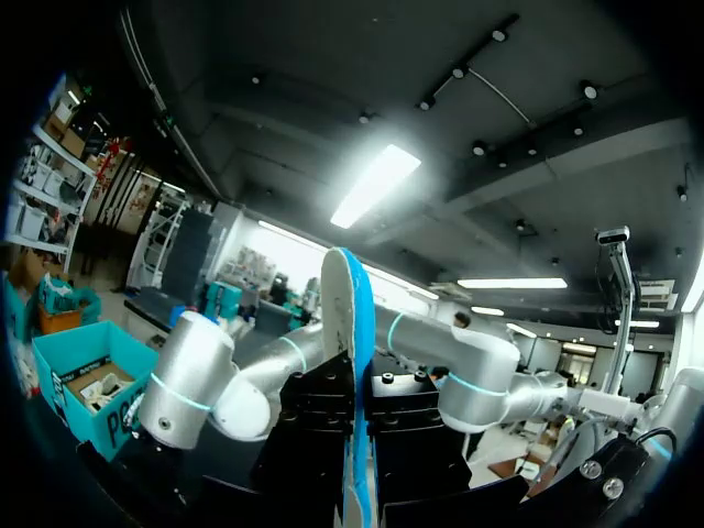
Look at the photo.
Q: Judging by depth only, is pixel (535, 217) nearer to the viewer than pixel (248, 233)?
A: yes
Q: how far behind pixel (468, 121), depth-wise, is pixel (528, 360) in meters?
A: 2.85
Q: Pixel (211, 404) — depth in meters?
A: 0.24
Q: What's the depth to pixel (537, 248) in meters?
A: 3.07
